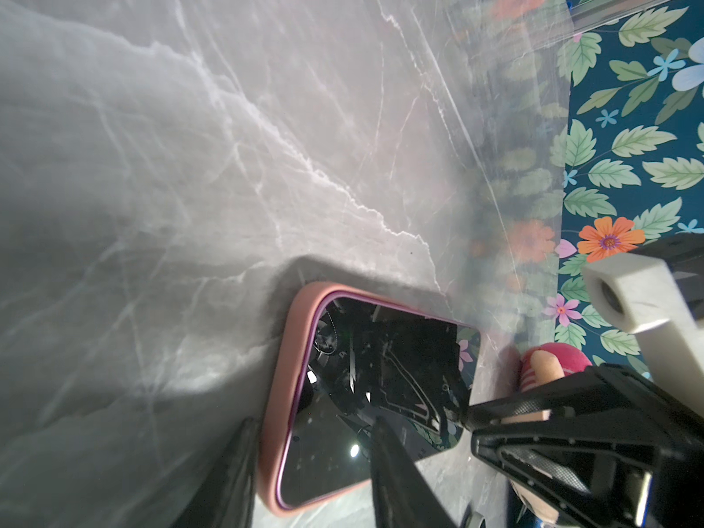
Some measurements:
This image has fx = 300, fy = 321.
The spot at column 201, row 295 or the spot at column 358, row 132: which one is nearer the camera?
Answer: spot at column 201, row 295
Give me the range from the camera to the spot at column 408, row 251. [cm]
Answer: 16.8
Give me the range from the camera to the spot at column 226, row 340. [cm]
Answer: 8.7
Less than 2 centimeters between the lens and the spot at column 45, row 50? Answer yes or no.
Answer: No.
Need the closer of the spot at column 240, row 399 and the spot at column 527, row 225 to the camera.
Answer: spot at column 240, row 399
